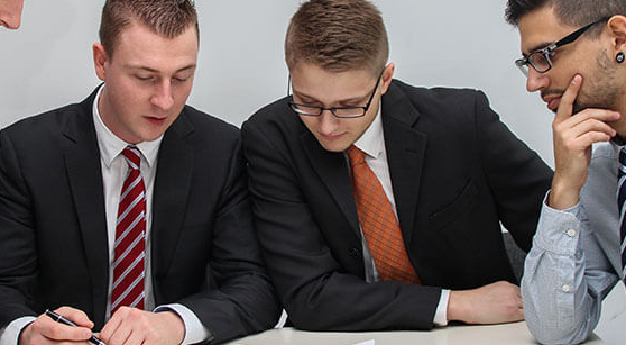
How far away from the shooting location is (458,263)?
7.42 ft

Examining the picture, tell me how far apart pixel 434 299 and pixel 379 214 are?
30 centimetres

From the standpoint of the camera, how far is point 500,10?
2999mm

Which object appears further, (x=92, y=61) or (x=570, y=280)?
(x=92, y=61)

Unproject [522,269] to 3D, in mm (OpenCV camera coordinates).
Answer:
(554, 255, 2412)

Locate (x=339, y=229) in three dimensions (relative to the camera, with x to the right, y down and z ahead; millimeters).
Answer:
(64, 141, 2215)

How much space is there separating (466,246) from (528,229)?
0.16 meters

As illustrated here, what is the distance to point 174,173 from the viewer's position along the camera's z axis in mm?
2223

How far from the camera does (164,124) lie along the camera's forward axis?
6.96 ft

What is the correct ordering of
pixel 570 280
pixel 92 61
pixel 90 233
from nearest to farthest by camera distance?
pixel 570 280 < pixel 90 233 < pixel 92 61

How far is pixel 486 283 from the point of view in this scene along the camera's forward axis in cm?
231

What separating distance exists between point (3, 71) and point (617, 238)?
2.03m

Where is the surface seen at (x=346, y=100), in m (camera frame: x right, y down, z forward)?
(0.07, -0.16, 2.04)

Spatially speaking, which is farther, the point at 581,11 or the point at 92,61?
the point at 92,61

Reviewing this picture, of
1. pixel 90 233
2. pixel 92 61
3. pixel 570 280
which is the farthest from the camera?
pixel 92 61

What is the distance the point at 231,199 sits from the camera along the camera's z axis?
229 centimetres

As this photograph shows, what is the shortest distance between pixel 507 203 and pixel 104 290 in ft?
3.39

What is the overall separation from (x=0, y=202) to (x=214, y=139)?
0.57m

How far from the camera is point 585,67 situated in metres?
1.83

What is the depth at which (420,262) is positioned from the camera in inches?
88.5

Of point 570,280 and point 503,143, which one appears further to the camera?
point 503,143

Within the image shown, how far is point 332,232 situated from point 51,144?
0.74 metres

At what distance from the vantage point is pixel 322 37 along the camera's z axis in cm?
202
